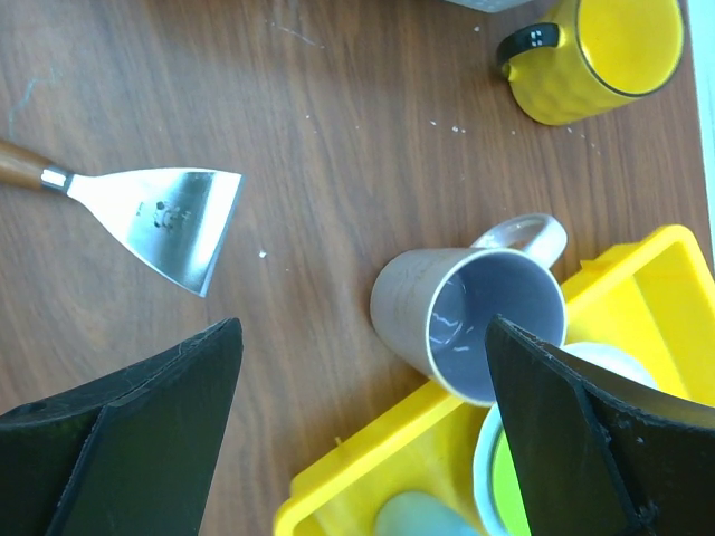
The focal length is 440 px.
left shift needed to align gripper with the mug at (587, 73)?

no

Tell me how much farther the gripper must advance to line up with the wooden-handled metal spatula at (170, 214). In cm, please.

14.0

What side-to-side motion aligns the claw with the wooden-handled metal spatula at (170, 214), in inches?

left: 5.2

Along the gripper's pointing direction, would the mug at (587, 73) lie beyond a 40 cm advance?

no

